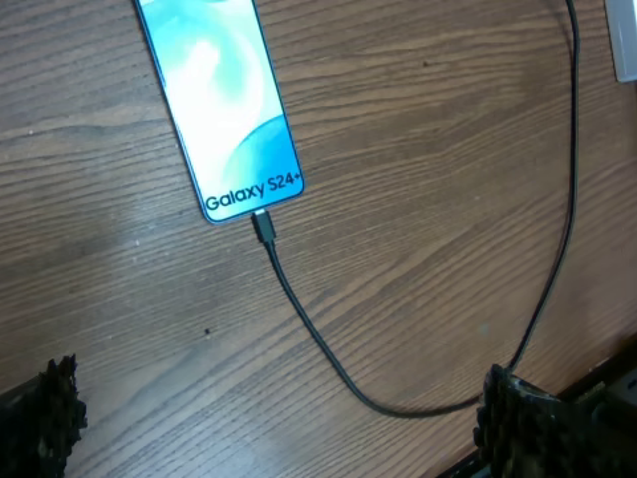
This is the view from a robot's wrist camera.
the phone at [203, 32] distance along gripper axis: 23.2 cm
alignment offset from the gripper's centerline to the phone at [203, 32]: Left by 5.0 cm; up by 7.1 cm
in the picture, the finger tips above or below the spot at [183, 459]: Above
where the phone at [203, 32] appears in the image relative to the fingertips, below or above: Above
